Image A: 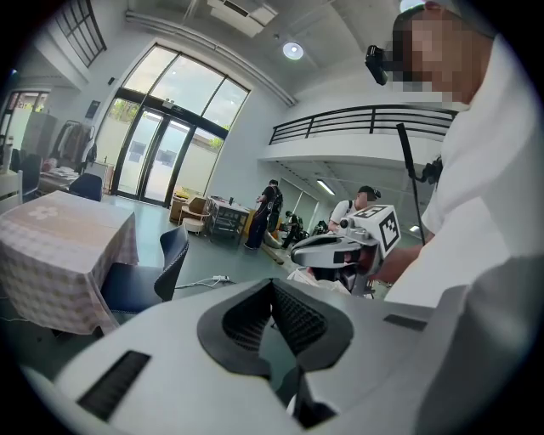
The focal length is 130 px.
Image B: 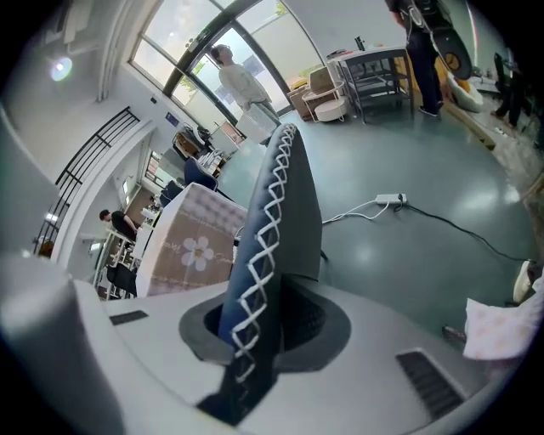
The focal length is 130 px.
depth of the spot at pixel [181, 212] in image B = 1.8 feet.
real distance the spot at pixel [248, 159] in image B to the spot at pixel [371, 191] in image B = 7.3 feet.
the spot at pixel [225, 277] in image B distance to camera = 2.3 feet.
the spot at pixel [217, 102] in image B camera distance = 8.4 feet.
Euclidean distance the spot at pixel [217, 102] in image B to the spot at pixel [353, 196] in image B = 12.7 feet.
